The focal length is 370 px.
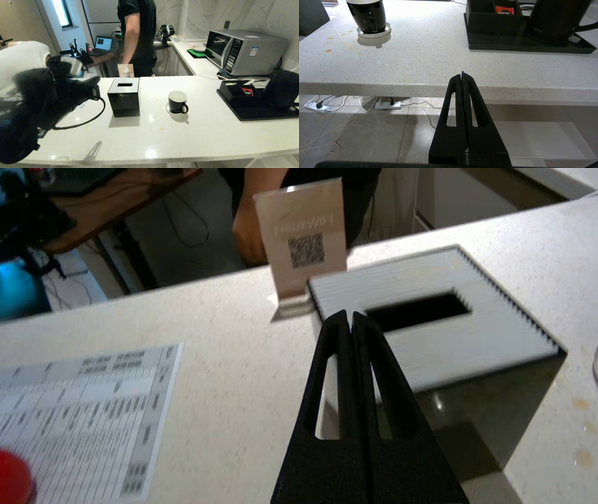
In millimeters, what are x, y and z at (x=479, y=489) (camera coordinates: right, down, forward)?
(152, 129, 303)

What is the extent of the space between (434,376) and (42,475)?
0.38 metres

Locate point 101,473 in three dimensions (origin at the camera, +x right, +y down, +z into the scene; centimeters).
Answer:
(-19.0, 13.3, 36.6)

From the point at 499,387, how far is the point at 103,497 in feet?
1.14

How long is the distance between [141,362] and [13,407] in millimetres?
147

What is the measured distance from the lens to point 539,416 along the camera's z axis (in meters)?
0.34

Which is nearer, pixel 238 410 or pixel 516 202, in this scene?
pixel 238 410

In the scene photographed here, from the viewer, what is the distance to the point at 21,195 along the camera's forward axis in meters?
0.92

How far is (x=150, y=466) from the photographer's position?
0.36 meters

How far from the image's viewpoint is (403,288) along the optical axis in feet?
0.90

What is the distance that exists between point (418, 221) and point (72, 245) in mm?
1171

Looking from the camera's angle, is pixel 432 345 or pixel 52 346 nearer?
pixel 432 345

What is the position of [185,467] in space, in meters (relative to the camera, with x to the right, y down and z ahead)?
(-0.109, 0.126, 0.360)

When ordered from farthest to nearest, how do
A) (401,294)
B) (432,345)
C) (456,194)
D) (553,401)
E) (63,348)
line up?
(456,194) > (63,348) > (553,401) > (401,294) > (432,345)

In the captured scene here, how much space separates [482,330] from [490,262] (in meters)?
0.34

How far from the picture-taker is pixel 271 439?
37.1cm

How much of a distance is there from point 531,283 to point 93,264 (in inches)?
68.85

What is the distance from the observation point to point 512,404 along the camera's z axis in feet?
0.78

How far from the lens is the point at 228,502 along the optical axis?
12.93 inches

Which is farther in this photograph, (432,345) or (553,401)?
(553,401)

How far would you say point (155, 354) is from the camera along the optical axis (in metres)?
0.49

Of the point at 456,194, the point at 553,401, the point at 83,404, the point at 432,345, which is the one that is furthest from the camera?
the point at 456,194

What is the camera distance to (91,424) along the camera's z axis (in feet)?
1.35
